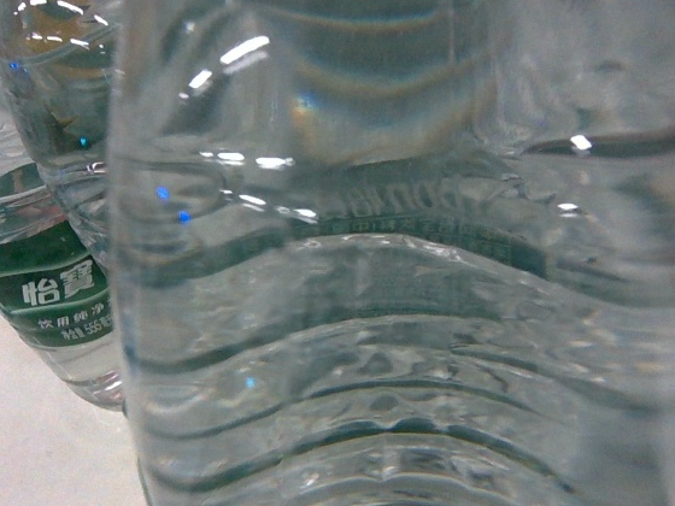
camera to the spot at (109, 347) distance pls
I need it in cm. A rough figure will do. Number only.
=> 20
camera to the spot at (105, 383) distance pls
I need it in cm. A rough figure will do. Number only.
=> 22
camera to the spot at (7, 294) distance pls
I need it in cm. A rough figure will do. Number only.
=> 17
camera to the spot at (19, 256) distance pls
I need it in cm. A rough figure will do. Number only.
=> 16
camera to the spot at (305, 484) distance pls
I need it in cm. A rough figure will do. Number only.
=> 12
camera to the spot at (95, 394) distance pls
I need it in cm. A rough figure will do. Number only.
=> 23
